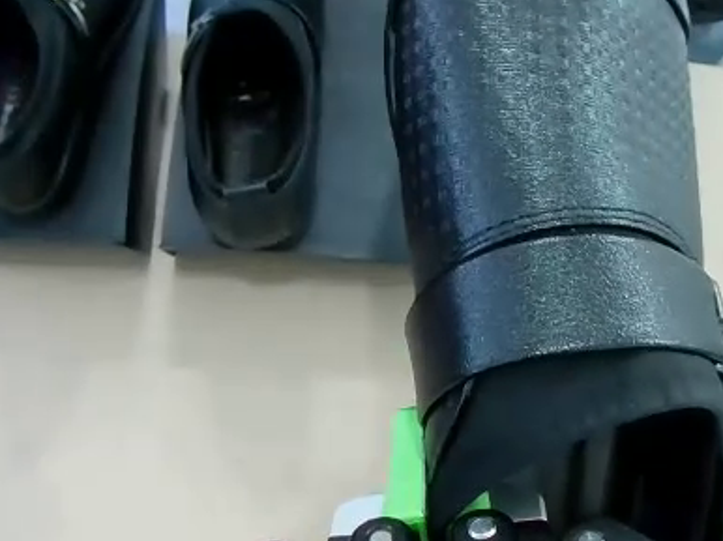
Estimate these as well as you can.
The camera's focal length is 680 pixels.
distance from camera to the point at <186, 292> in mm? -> 484
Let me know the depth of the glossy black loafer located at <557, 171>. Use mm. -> 119
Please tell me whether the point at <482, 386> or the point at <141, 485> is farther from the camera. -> point at <141, 485>
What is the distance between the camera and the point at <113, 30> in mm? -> 420
